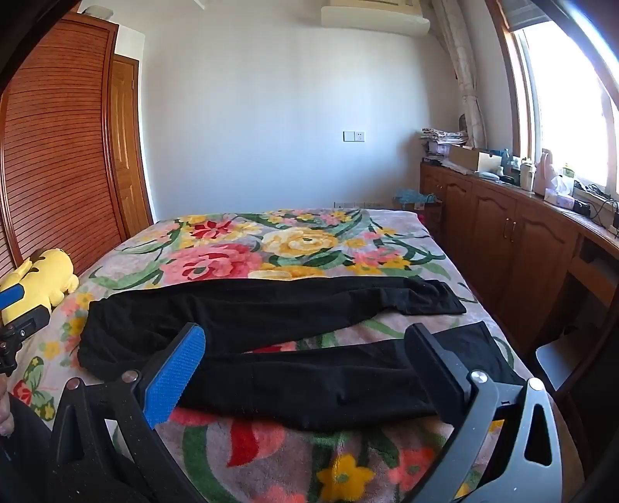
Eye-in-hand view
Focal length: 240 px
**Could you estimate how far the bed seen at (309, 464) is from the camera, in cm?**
22.7 cm

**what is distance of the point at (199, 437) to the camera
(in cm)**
25.4 cm

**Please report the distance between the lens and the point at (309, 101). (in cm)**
151.7 cm

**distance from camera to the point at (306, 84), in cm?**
145.4 cm

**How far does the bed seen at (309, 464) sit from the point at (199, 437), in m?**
0.163 m

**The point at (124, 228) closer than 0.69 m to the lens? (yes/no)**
No

